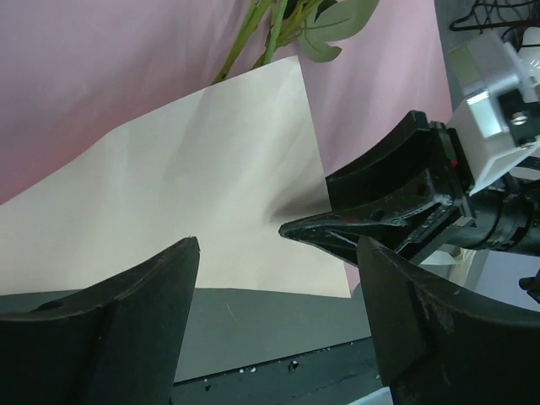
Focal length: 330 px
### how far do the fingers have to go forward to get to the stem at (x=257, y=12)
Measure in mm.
161mm

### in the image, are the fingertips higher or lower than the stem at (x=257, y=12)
Lower

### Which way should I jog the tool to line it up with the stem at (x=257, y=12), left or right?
Left

